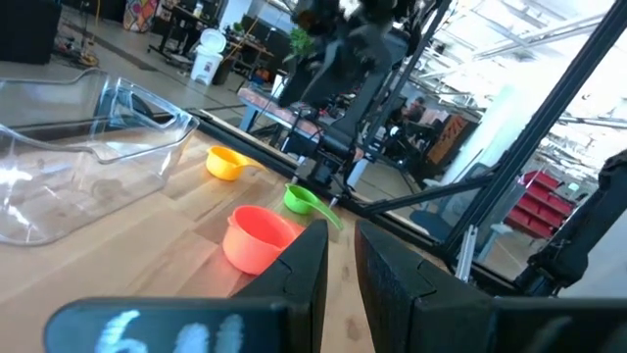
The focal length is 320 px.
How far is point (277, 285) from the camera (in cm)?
6.2
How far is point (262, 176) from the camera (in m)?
0.707
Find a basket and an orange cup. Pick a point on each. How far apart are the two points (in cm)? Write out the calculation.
Basket: at (94, 135), depth: about 49.8 cm
Orange cup: at (256, 241), depth: about 36.5 cm
Difference across the image: about 31.5 cm
Depth difference = 49.8 - 36.5 = 13.3 cm
Straight-line distance = sqrt(difference across the image^2 + depth difference^2) = sqrt(31.5^2 + 13.3^2) = 34.2 cm
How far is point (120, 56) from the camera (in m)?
3.963
